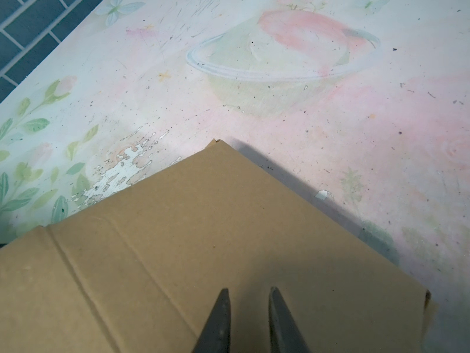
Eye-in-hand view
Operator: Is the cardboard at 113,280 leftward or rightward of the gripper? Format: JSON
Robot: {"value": "left"}
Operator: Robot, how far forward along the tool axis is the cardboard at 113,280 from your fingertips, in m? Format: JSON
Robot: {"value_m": 0.019}
